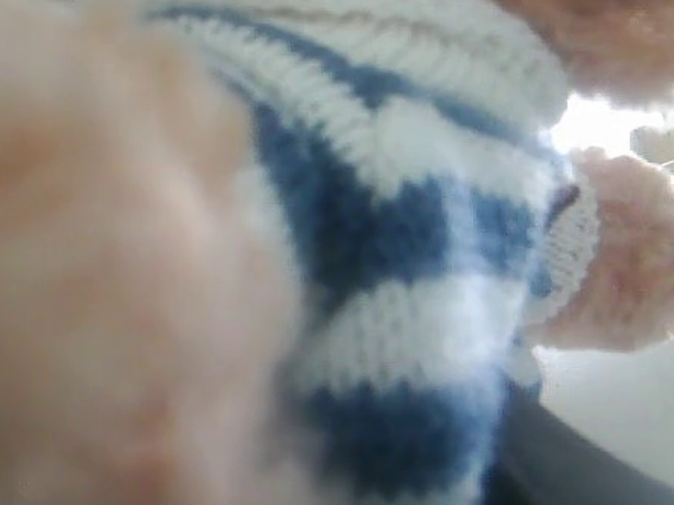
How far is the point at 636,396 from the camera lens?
2.051 feet

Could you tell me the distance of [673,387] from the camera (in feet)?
2.49

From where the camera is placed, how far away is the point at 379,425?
2.86 inches

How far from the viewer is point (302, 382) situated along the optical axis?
73 mm

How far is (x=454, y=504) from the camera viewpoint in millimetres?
73

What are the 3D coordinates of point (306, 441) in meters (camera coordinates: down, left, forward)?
(0.018, 0.003, 0.073)

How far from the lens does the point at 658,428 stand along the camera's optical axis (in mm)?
643

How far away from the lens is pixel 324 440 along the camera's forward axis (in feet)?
0.24

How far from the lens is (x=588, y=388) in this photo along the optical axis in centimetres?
52.5

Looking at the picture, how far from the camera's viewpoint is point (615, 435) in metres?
0.53
